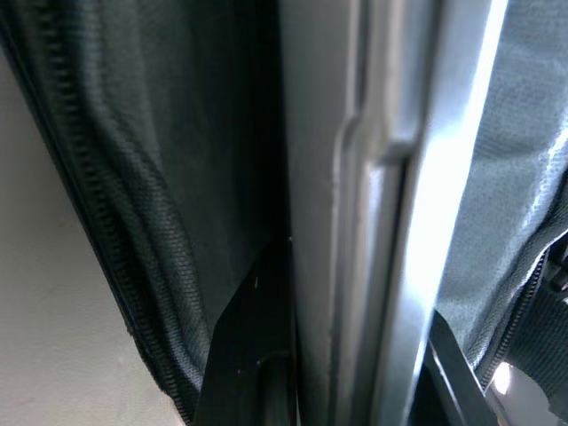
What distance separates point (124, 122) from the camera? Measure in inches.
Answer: Close to 2.5 in.
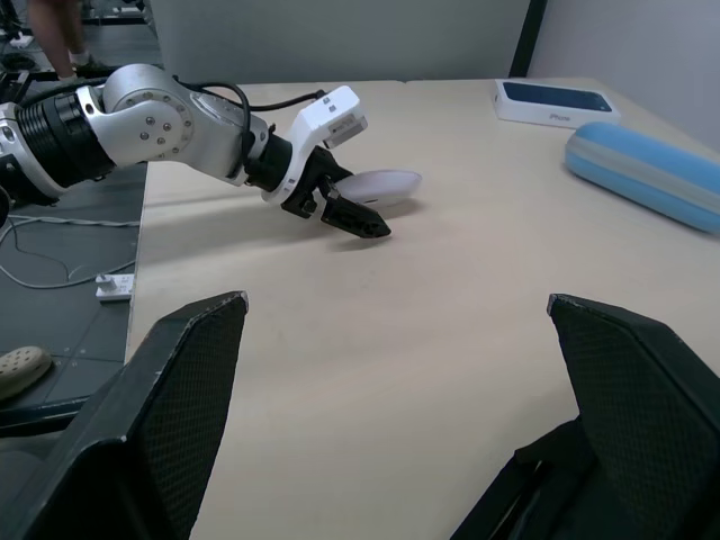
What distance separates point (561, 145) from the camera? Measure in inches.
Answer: Close to 23.2 in.
